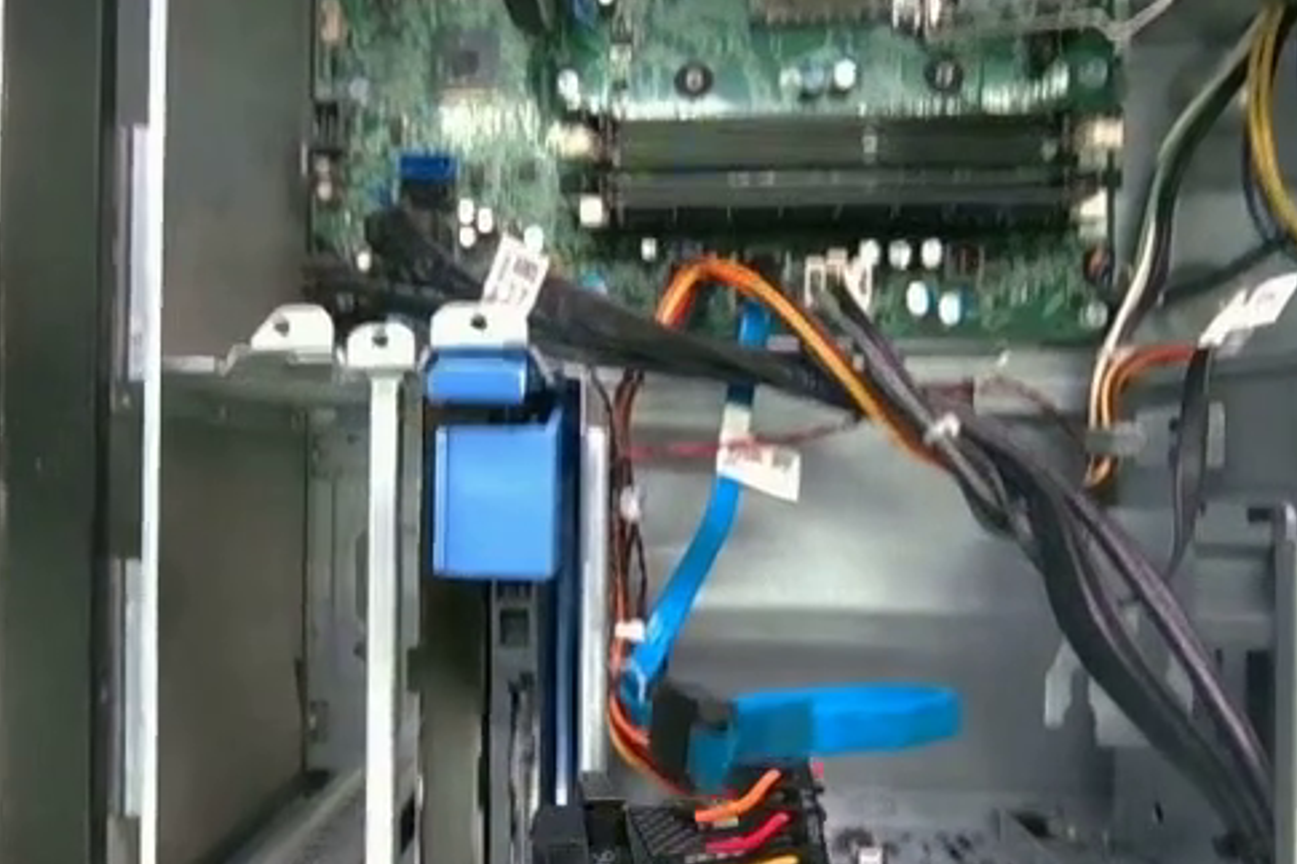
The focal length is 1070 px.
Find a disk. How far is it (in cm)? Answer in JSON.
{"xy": [493, 496], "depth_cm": 19.0}
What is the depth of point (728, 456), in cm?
27.7
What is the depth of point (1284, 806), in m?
0.174
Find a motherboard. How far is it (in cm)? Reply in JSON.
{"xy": [760, 9], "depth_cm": 32.3}
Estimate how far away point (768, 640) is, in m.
0.340
